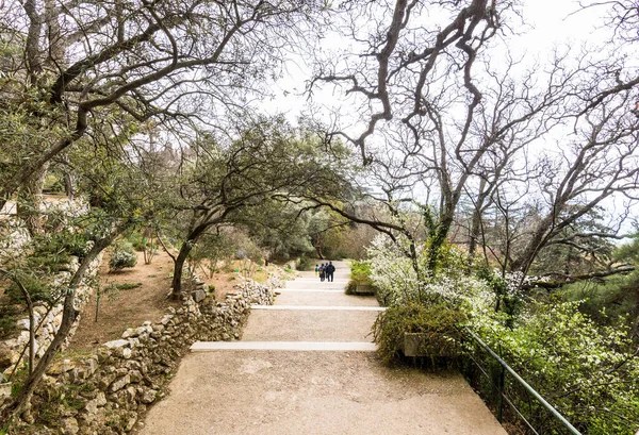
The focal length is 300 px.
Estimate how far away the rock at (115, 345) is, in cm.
437.9
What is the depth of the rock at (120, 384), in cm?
381.8
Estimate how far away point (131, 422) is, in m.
3.619
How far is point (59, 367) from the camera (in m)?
3.430
